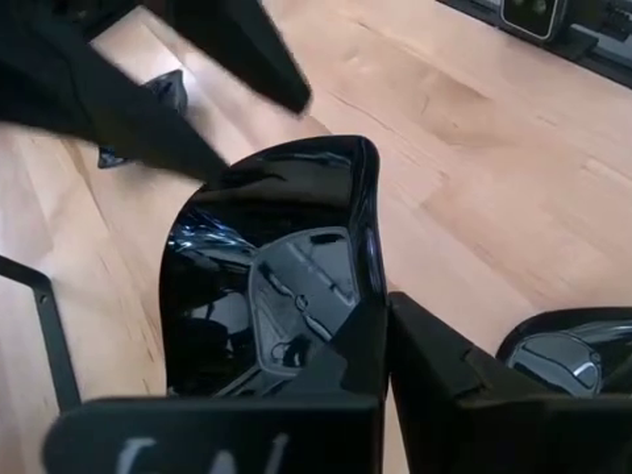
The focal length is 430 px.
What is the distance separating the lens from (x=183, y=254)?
12.5 cm

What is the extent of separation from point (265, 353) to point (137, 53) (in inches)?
19.03

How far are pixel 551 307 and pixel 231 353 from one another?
0.175 meters

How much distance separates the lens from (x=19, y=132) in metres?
0.496

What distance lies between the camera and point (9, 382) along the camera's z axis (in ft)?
1.064

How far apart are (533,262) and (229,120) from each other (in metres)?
0.274

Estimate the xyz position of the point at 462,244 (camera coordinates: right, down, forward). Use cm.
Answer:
(8.8, 0.4, 24.9)

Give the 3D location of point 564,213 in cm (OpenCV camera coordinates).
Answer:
(14.4, -1.3, 23.5)

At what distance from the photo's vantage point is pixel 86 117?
0.316ft

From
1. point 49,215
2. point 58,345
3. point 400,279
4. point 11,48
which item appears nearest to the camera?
point 11,48

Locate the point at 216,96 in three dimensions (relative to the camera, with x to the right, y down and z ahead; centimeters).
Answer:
(-9.1, -13.0, 40.4)

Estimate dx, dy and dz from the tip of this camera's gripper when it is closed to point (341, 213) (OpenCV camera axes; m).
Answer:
(-0.012, -0.026, 0.006)

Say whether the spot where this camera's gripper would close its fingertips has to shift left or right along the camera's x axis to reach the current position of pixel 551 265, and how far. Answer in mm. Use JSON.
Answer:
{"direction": "right", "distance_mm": 110}

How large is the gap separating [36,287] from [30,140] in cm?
20.7

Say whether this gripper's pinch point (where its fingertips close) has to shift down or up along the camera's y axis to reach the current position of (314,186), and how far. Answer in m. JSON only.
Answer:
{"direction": "up", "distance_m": 0.034}

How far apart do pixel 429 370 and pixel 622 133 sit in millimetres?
262

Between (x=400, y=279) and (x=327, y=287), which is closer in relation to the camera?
(x=327, y=287)

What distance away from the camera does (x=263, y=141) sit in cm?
35.2

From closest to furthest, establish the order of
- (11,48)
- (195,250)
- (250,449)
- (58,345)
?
(250,449) < (11,48) < (195,250) < (58,345)

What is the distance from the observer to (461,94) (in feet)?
0.996

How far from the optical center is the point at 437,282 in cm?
24.3

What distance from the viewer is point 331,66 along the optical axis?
0.368 metres

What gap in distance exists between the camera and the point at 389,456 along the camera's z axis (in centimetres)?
20.9

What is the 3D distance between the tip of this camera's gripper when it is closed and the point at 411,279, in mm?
147

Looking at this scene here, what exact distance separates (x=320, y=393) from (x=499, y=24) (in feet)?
1.153

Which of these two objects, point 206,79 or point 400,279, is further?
point 206,79

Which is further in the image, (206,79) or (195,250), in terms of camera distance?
(206,79)
